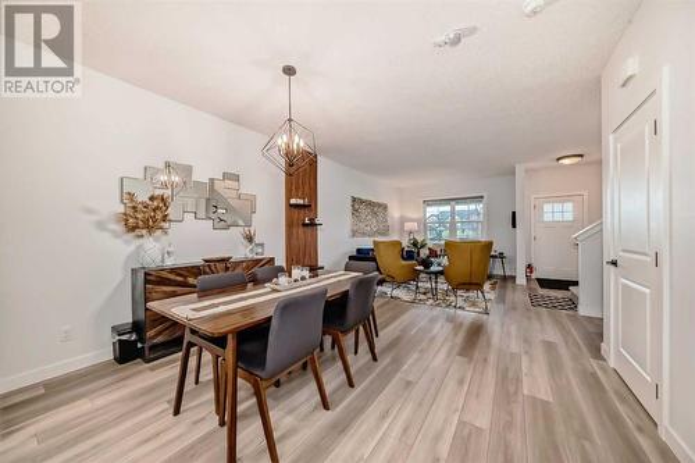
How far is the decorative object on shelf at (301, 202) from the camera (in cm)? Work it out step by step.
Edges: (288, 201), (310, 202)
Physical size ≈ 38.2 cm
Size in pixels = √((310 - 288)² + (202 - 201)²) = 22 px
Focal length ≈ 250 px
Distance from the camera = focal length × physical size / size in pixels = 250 × 38.2 / 22 = 434.1 cm
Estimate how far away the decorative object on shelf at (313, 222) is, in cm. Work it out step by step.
Edges: (301, 223), (322, 223)
Physical size ≈ 38.6 cm
Size in pixels = 322 - 301 = 21 px
Distance from the camera = focal length × physical size / size in pixels = 250 × 38.6 / 21 = 459.5 cm
